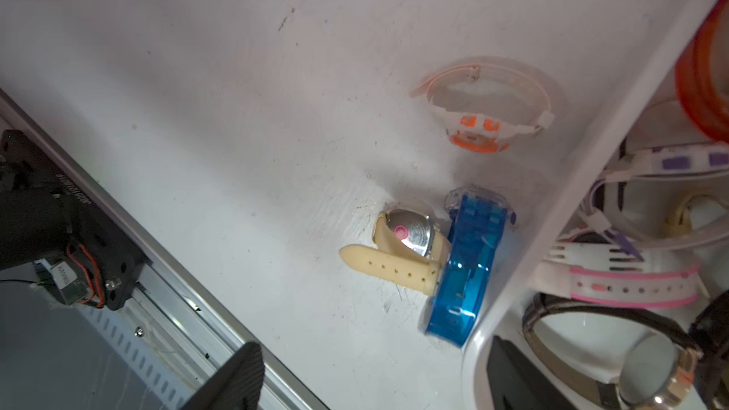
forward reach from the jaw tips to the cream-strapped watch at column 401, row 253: 5.8 centimeters
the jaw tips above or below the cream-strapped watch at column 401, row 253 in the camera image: below
